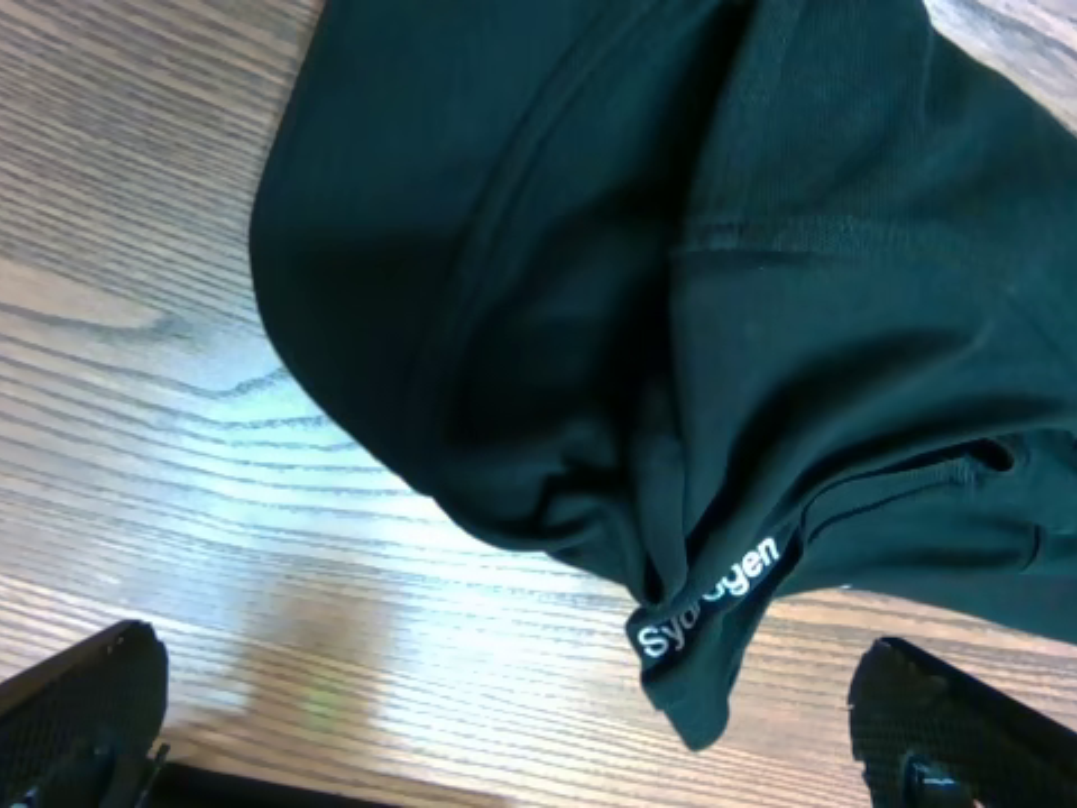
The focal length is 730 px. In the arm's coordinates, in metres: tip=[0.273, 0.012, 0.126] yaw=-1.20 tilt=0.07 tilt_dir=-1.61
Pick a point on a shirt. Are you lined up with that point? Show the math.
Shirt: pixel (804, 295)
Where the gripper would land: (484, 316)
Gap right in the picture: about 0.080 m
Gap up in the picture: about 0.015 m
Picture right, in the arm's axes = (cos(yaw), sin(yaw)) = (cos(-1.20), sin(-1.20)) = (0.362, -0.932)
Picture up, in the arm's axes = (-sin(yaw), cos(yaw)) = (0.932, 0.362)
Move = gap right * picture right + gap up * picture up = 0.080 * (0.362, -0.932) + 0.015 * (0.932, 0.362) = (0.043, -0.069) m
Goal = tip + move = (0.273, 0.012) + (0.043, -0.069) = (0.316, -0.057) m
Length of the move = sqrt(0.043^2 + (-0.069)^2) = 0.081 m
Lined up (within 0.02 m)? 0.081 >= 0.02, so no
